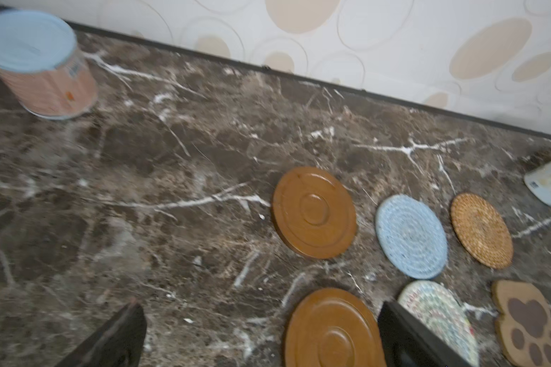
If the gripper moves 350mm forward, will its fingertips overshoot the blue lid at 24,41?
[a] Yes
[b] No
a
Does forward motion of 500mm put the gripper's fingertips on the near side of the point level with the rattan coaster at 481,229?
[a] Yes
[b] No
b
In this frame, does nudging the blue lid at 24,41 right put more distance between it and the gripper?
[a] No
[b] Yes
a
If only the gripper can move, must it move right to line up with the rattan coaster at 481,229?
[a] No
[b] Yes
b
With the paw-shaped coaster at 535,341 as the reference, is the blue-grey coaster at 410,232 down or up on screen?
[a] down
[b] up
b
